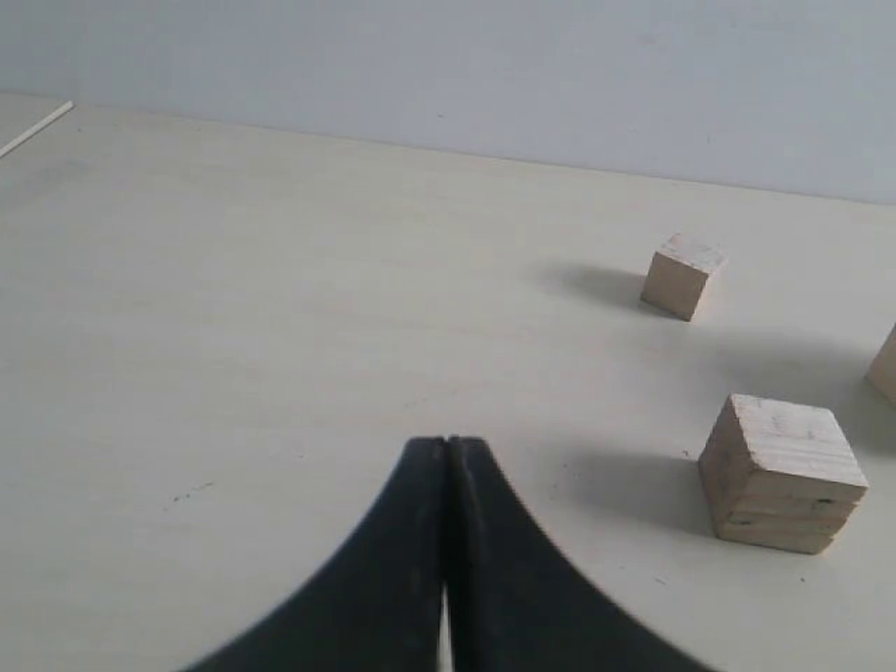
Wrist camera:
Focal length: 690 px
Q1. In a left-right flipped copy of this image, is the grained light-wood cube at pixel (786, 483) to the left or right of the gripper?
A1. left

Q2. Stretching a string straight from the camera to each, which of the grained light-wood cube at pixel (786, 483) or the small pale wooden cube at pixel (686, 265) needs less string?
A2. the grained light-wood cube

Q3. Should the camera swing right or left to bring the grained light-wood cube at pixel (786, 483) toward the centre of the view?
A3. right

